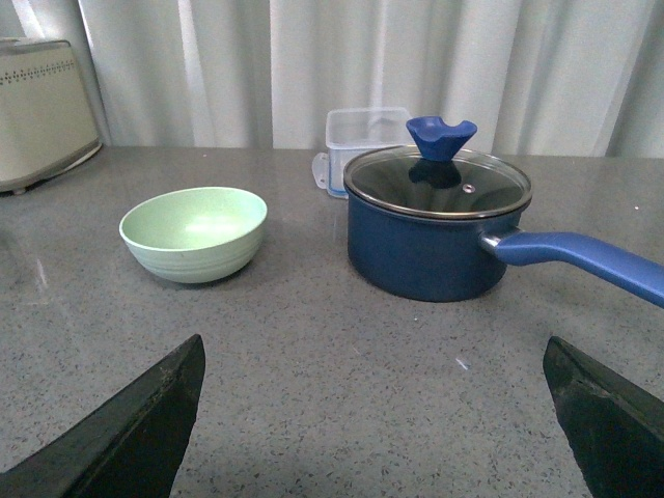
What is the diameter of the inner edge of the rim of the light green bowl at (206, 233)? 125 mm
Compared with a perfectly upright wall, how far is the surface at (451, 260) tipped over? 5°
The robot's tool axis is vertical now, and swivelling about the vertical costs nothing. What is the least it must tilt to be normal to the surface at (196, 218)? 61°
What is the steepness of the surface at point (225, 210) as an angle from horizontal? 66°
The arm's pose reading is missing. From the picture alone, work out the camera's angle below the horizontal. 30°
